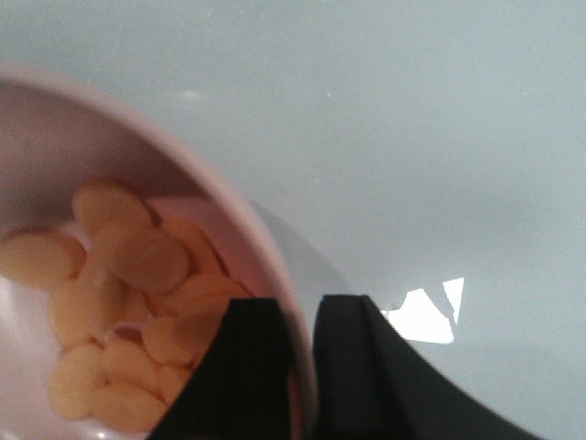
<question>What's the z-distance of the surface at (546, 60) from the camera?
A: 256 millimeters B: 131 millimeters</question>
<answer>B</answer>
<question>How far do you reckon the surface at (578, 168) is from the surface at (28, 412)?
A: 193 millimeters B: 377 millimeters</question>
<answer>A</answer>
<question>Has the surface at (37, 269) got more than 300 millimeters of space between it and the camera?
A: Yes B: No</question>
<answer>B</answer>
<question>How far away from the viewer does the surface at (430, 277) sit?
A: 146 millimeters B: 212 millimeters</question>
<answer>A</answer>
<question>depth of the surface at (84, 22)
A: 141 millimeters B: 217 millimeters</question>
<answer>A</answer>
<question>Is the surface at (28, 412) at less than 300 millimeters from the camera?
A: Yes B: No</question>
<answer>A</answer>
<question>How far are the surface at (84, 22) and the surface at (37, 269) from each other?
A: 181 millimeters B: 122 millimeters C: 82 millimeters</question>
<answer>C</answer>
